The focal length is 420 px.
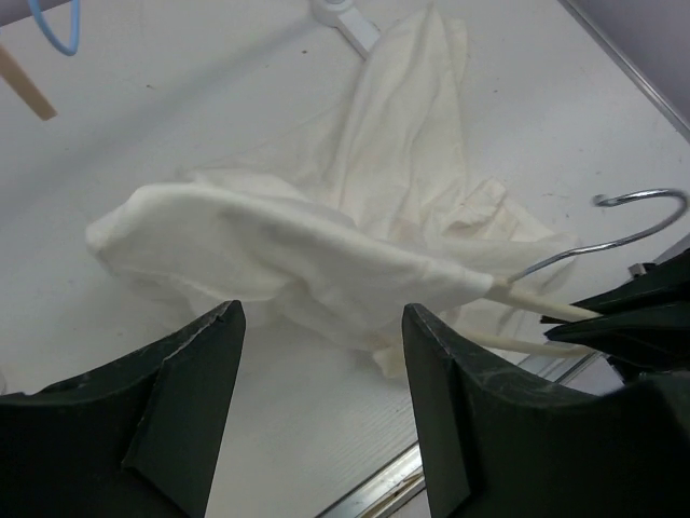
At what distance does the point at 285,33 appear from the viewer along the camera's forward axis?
576mm

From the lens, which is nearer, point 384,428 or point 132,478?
point 132,478

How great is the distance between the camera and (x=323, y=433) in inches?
17.44

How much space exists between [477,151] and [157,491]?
0.554 m

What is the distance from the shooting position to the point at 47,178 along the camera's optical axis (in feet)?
1.608

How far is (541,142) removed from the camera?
56.6cm

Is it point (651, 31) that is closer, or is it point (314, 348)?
point (314, 348)

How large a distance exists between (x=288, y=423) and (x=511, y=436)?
0.420 m

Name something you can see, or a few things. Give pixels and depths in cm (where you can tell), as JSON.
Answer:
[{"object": "hook", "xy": [644, 195]}, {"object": "t-shirt", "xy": [292, 248], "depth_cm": 18.0}]

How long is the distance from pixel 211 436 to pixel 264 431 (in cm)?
35.1

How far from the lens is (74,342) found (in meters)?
0.444

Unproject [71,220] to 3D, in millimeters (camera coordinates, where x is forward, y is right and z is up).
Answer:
(479, -303, 49)

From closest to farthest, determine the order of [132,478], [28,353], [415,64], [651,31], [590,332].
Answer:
[132,478] → [590,332] → [28,353] → [415,64] → [651,31]

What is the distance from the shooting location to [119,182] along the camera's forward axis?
0.497 m

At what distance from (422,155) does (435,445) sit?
0.464m

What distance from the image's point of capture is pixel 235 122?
532mm

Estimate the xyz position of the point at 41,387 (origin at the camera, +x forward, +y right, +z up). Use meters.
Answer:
(0.429, -0.303, -0.128)

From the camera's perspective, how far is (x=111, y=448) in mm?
65
